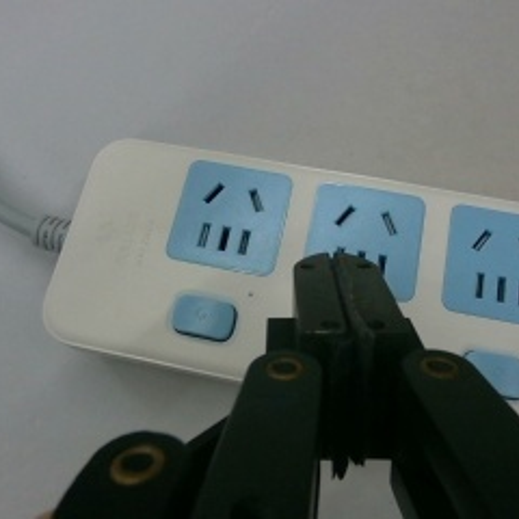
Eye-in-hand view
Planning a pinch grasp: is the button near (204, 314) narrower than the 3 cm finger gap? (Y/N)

Y

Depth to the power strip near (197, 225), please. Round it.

15 cm

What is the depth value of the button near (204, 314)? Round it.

14 cm

